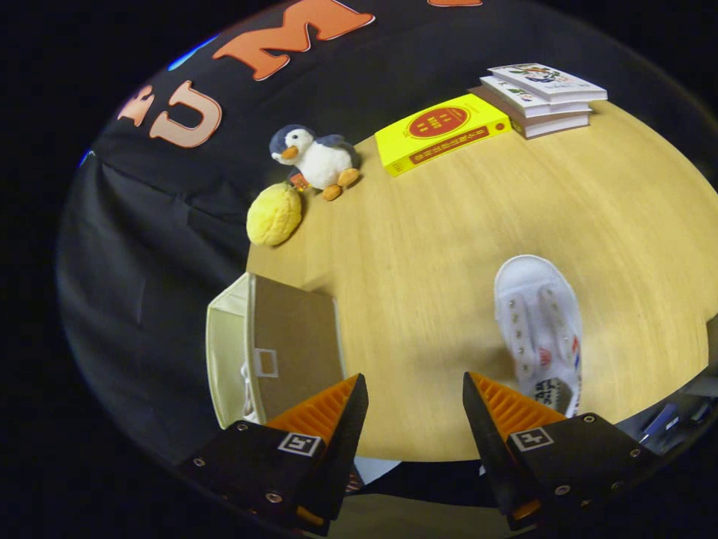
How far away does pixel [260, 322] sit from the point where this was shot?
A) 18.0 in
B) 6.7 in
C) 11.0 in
C) 11.0 in
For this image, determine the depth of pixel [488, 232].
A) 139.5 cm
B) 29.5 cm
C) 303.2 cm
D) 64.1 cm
B) 29.5 cm
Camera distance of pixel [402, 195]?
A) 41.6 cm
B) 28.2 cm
A) 41.6 cm
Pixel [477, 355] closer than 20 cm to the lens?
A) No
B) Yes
A) No
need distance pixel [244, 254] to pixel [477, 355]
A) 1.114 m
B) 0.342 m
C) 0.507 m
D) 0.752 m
A) 1.114 m
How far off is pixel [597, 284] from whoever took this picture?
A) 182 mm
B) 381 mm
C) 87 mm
A) 182 mm
